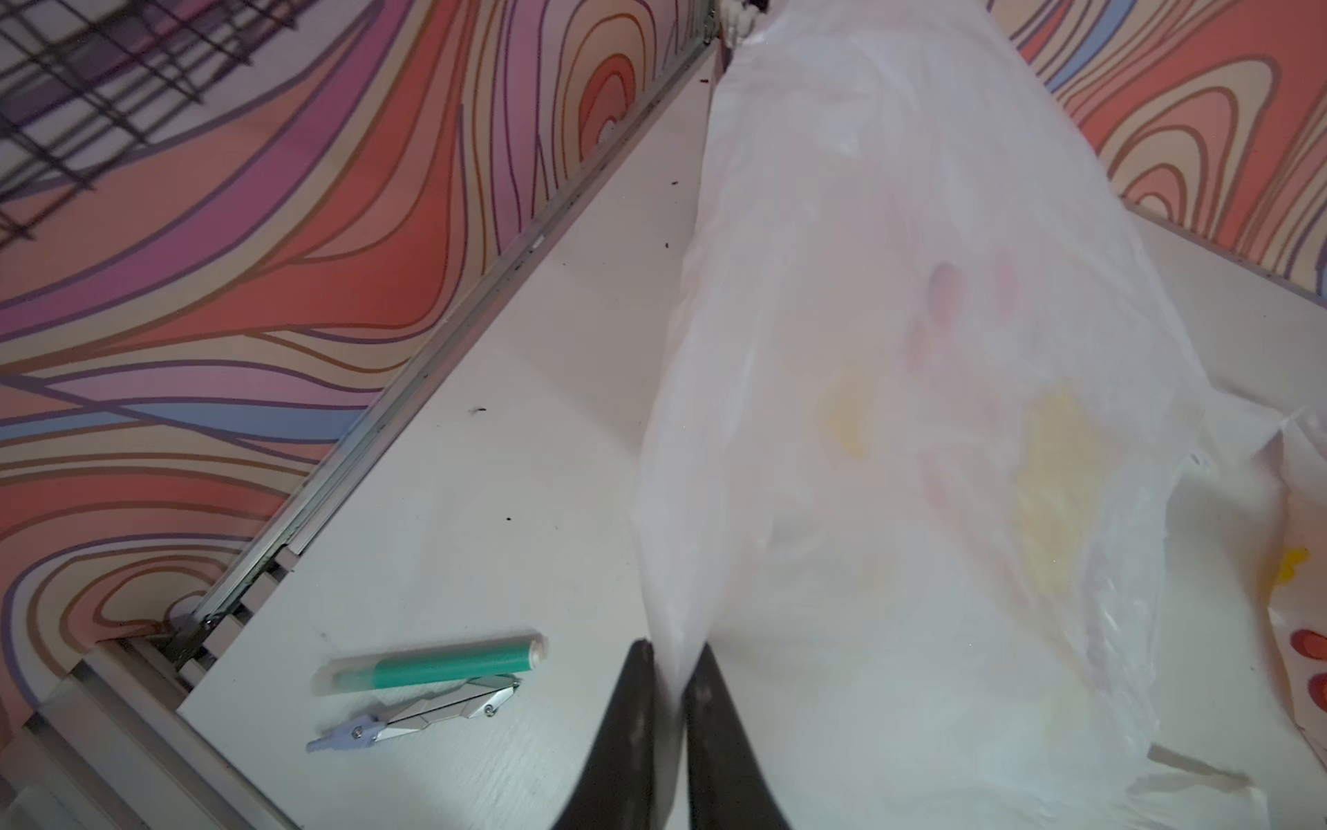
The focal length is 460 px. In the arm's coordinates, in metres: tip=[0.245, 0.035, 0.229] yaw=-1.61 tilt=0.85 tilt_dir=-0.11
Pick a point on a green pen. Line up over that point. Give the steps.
Green pen: at (430, 665)
Where the gripper would land: (666, 670)
Gap right in the picture ≈ -0.124 m
Gap up in the picture ≈ -0.021 m
Picture right, in the arm's axes = (cos(yaw), sin(yaw)) = (cos(-1.61), sin(-1.61)) = (-0.039, -0.999)
Picture up, in the arm's axes = (-sin(yaw), cos(yaw)) = (0.999, -0.039)
Move = gap right × picture right + gap up × picture up = -0.124 × (-0.039, -0.999) + (-0.021) × (0.999, -0.039) = (-0.016, 0.125) m
New position = tip + move = (0.245, 0.035) + (-0.016, 0.125) = (0.229, 0.160) m
Distance to move = √((-0.016)² + 0.125²) = 0.126 m
Already lined up (within 0.02 m)? 0.126 ≥ 0.02, so no
